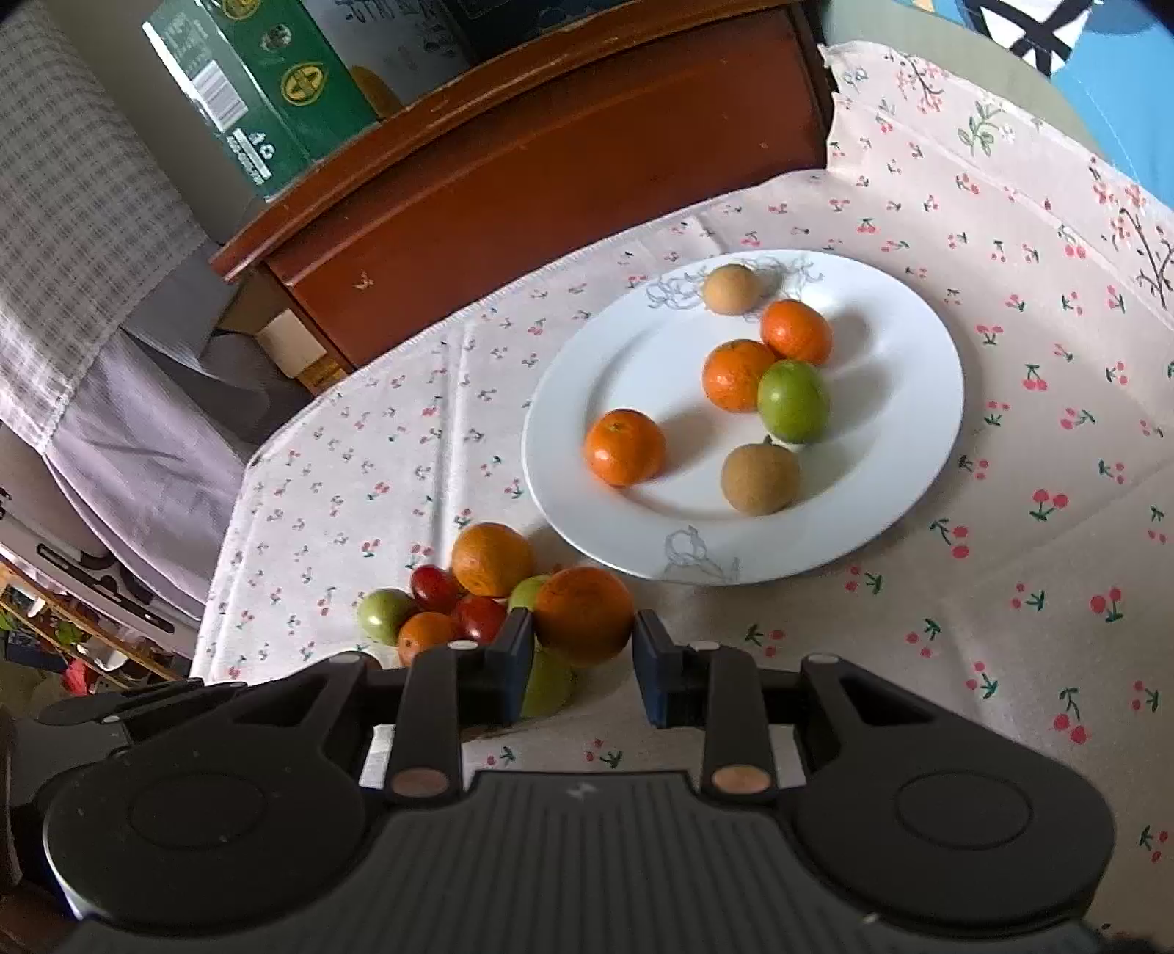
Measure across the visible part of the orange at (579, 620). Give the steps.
True size ≈ 2.5 cm
Edges: (558, 652), (610, 574)
Apparent size = sqrt((610 - 558)^2 + (652 - 574)^2) = 94 px
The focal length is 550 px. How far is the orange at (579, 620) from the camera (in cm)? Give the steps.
Depth = focal length * true size / apparent size = 550 * 2.5 / 94 = 14.6 cm
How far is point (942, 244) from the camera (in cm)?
23.9
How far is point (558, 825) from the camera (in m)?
0.050
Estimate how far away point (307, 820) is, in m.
0.046
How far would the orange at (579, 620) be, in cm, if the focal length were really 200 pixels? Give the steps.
Depth = focal length * true size / apparent size = 200 * 2.5 / 94 = 5.3 cm
